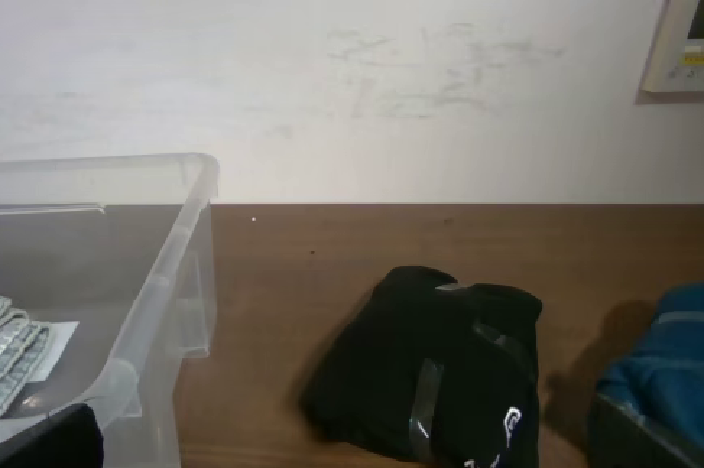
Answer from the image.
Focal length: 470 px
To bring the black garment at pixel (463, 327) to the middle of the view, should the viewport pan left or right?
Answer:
Right
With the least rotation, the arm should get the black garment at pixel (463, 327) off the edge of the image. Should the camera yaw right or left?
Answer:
Left
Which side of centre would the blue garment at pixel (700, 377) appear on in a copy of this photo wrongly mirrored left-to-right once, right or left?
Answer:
Left
